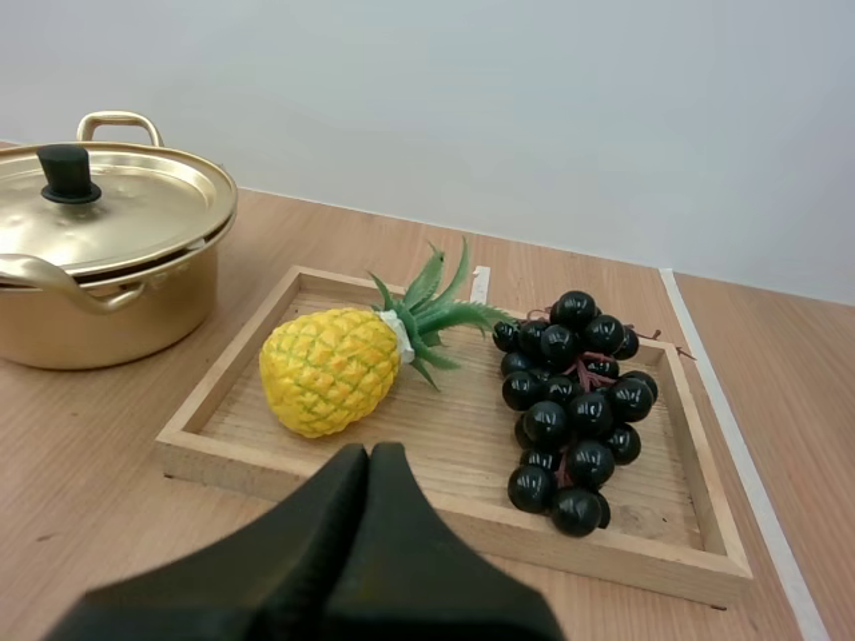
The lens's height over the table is 217 millimeters.
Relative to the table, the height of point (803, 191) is 90 millimeters.
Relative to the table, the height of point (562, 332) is 57 millimeters.
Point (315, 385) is 54 millimeters above the table.
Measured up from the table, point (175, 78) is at 91 millimeters.
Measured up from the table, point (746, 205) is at 71 millimeters.
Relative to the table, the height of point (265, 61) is 117 millimeters.
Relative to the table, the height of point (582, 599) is 0 millimeters.
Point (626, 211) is 46 millimeters above the table.
